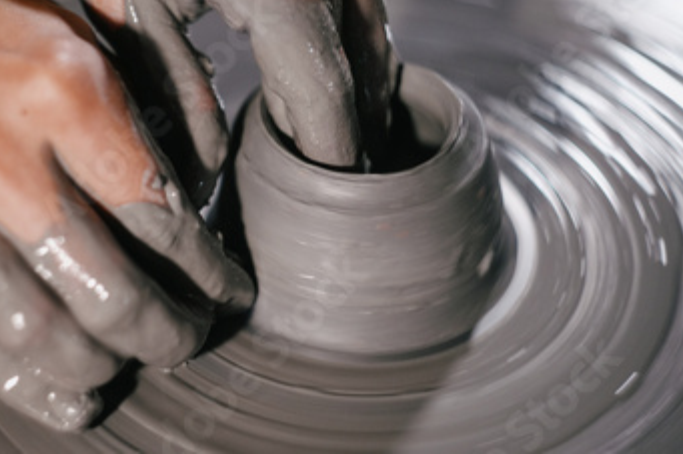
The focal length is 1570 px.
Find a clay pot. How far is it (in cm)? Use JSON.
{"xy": [373, 233], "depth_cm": 58.8}
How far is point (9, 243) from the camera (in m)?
0.55
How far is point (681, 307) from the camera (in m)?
0.62
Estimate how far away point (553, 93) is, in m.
0.73
